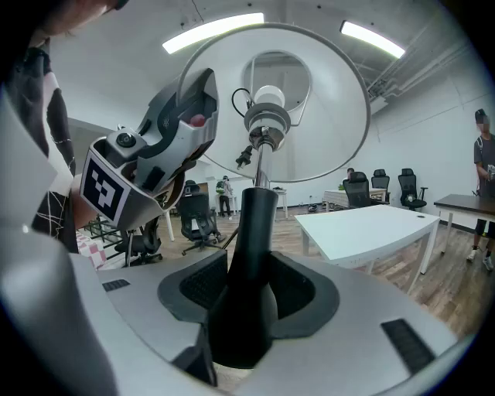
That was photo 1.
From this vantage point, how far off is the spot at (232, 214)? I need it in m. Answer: 4.66
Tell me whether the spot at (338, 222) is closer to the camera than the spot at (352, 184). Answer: yes
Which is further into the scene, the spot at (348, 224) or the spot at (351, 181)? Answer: spot at (351, 181)
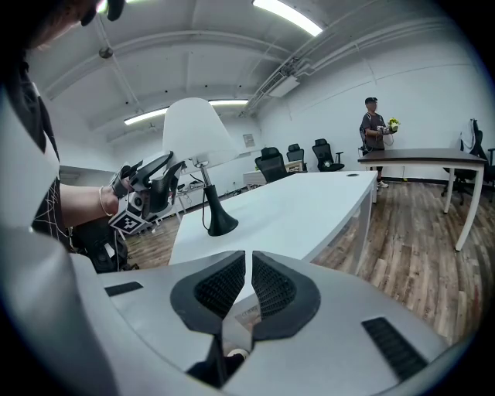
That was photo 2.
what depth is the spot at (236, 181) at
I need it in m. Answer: 4.68
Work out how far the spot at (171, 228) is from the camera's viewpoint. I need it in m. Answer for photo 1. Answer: 2.34
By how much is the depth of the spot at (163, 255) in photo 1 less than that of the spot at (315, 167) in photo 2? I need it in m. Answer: 1.52
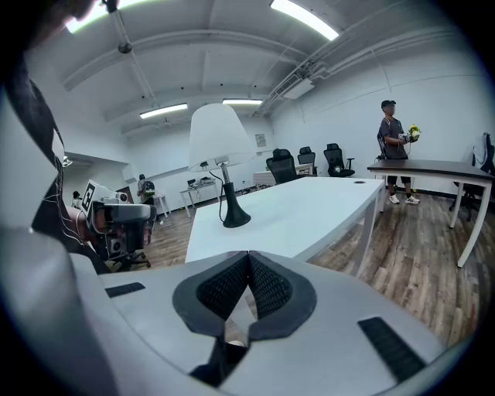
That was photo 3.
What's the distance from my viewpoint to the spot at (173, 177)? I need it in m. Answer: 3.73
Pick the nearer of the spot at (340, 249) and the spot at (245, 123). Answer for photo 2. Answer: spot at (340, 249)
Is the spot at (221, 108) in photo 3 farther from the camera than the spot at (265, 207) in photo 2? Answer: no
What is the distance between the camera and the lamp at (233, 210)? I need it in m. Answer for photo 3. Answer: 0.38
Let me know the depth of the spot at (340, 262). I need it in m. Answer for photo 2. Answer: 0.78
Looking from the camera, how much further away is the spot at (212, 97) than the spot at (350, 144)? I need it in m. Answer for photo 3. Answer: 0.48
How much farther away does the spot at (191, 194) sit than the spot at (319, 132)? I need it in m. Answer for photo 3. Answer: 1.00
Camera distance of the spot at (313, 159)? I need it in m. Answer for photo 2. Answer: 3.19
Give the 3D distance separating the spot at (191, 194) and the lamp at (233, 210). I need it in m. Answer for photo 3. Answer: 4.08
